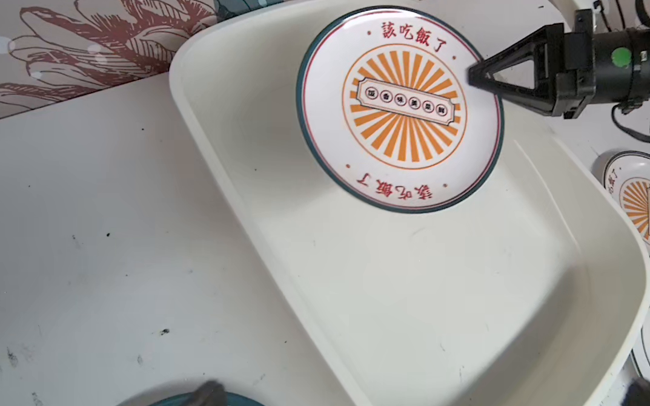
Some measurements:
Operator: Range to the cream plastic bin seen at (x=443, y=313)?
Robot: 40.7 cm
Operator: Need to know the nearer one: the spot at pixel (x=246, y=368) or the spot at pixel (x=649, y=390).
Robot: the spot at pixel (x=649, y=390)
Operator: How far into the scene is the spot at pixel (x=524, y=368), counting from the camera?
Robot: 38.6 cm
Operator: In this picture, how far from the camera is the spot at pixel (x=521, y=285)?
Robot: 42.6 cm
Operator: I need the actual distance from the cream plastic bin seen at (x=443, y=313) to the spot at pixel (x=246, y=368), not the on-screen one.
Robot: 18.4 cm
